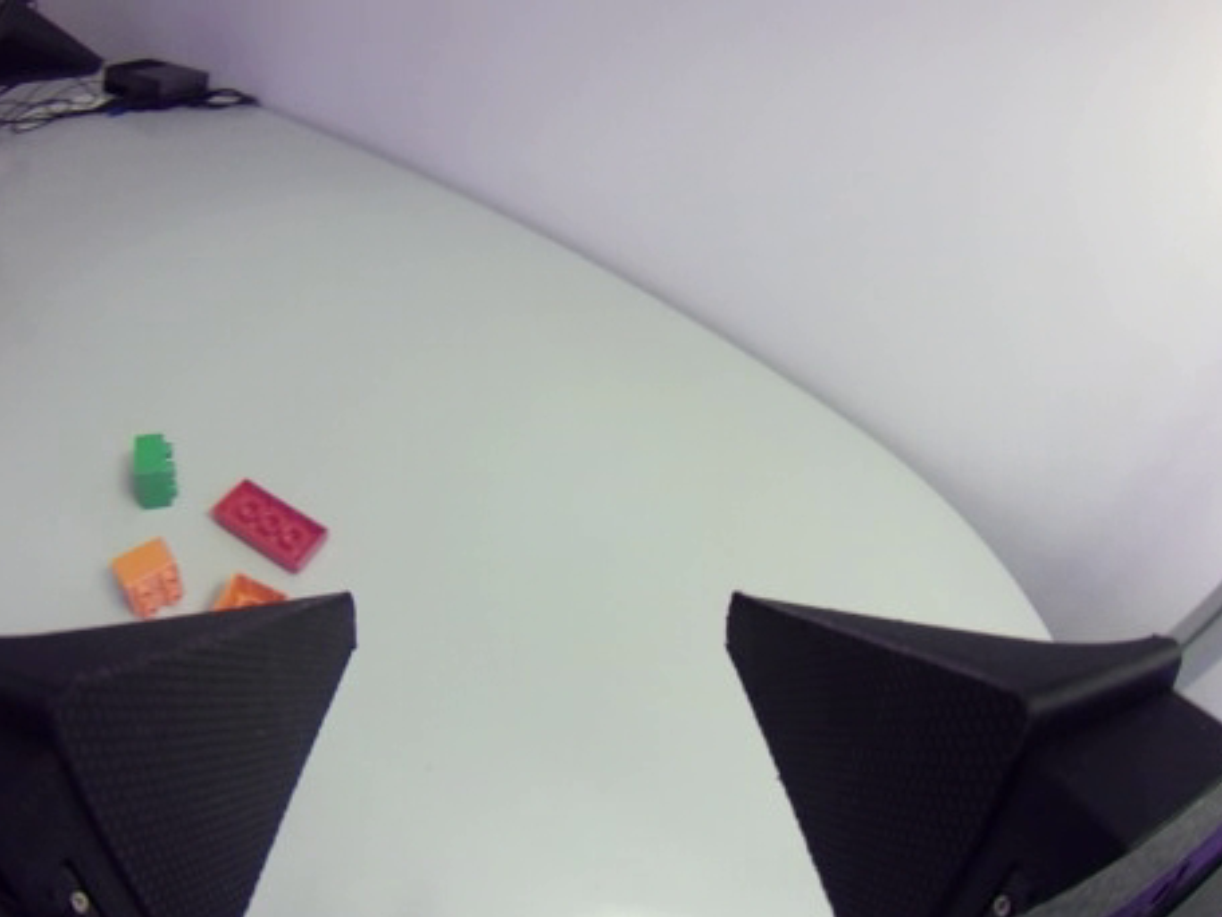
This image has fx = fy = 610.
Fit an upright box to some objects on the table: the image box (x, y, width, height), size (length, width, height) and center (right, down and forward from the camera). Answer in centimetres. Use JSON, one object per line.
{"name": "green toy brick", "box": [131, 434, 46, 75], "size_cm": [3.2, 2.6, 3.0], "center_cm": [-25.9, 1.2, 28.0]}

